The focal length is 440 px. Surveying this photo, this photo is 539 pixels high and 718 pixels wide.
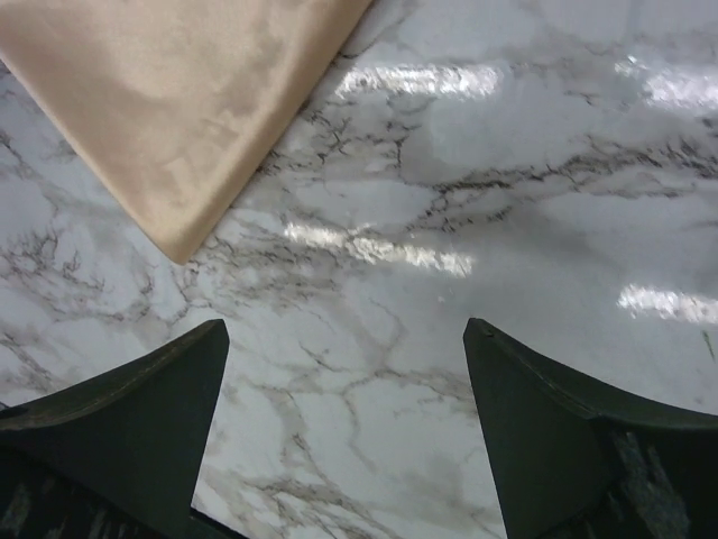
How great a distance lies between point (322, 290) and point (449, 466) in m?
0.122

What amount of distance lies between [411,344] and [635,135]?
0.137 m

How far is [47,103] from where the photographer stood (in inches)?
10.95

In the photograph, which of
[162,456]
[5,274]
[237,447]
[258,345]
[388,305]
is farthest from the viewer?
[5,274]

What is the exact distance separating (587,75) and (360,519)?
28.4 centimetres

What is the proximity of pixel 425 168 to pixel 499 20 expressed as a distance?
0.212ft

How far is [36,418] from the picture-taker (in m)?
0.071

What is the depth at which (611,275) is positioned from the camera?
0.181m

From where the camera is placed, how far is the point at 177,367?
110 millimetres

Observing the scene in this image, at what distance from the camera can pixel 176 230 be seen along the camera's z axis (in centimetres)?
26.8

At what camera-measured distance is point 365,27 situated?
0.633 feet

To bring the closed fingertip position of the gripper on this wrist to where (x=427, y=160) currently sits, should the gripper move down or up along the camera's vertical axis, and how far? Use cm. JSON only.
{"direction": "up", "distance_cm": 7.0}

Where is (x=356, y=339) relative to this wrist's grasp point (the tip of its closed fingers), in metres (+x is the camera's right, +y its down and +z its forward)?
(0.003, 0.018, 0.098)

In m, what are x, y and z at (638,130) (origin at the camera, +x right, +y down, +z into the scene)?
(0.103, -0.052, 0.162)

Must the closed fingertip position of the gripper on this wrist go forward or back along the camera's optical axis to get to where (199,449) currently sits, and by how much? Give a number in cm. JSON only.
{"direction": "back", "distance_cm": 2.5}

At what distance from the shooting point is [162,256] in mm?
297

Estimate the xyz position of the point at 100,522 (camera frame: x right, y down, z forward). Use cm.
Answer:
(-4.7, 4.5, 7.8)

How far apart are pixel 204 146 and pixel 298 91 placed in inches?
2.76

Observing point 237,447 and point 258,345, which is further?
point 237,447

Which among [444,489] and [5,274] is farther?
[5,274]

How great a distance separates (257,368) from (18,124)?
0.833 ft

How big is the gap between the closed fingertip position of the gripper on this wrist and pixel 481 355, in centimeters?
4.6

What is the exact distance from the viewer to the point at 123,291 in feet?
1.074

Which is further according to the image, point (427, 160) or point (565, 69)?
point (427, 160)

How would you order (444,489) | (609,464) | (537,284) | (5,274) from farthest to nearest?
(5,274)
(444,489)
(537,284)
(609,464)

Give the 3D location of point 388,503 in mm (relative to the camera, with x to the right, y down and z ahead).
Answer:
(17, 146, 276)

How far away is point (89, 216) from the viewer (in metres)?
0.318
